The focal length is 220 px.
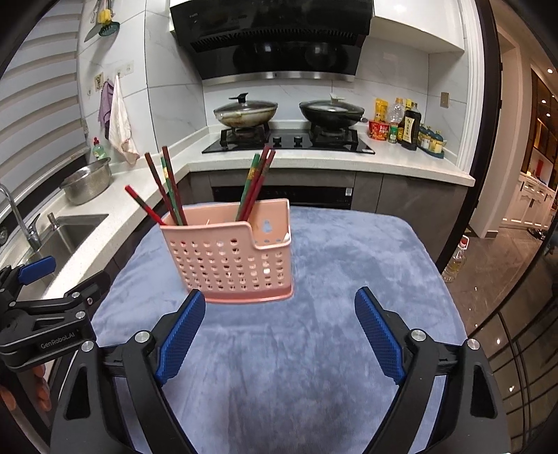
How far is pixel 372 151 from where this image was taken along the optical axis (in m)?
0.828

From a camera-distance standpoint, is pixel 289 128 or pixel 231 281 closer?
pixel 231 281

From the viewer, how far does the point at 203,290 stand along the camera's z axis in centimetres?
33.3

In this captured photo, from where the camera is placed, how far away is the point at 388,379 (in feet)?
0.708

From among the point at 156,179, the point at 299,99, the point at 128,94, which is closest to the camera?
the point at 156,179

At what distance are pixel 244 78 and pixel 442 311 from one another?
1.354 m

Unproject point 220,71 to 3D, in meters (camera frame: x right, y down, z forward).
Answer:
(-0.344, -0.935, 0.944)

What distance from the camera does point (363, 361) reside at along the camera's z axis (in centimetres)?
24.5

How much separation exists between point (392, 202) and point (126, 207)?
40.00 inches

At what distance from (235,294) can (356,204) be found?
71.9 centimetres

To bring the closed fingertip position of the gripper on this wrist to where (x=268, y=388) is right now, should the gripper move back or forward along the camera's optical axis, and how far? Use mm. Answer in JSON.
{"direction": "forward", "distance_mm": 99}

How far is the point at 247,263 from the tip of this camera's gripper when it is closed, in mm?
176

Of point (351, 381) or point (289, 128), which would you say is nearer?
point (351, 381)

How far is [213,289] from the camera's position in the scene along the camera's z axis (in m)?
0.329

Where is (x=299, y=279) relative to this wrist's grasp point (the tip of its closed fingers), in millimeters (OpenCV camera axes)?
(33, 42, 245)

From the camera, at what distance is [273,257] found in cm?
30.0

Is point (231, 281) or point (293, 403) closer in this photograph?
point (293, 403)

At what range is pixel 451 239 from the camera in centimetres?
95.0

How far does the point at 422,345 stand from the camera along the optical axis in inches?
2.44

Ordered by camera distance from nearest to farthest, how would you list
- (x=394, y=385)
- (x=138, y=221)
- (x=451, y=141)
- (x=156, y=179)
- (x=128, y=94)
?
(x=394, y=385), (x=156, y=179), (x=138, y=221), (x=128, y=94), (x=451, y=141)

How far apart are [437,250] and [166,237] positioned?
1303 millimetres

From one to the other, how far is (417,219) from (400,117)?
642mm

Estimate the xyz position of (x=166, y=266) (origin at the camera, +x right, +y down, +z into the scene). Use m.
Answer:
(-0.244, 0.068, 0.413)

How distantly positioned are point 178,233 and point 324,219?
1.175 feet

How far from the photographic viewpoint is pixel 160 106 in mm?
720

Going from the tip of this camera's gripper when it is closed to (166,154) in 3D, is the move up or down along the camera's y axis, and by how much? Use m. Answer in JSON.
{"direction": "up", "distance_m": 0.160}

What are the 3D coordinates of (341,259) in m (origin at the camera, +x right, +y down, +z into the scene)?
(0.118, 0.047, 0.405)
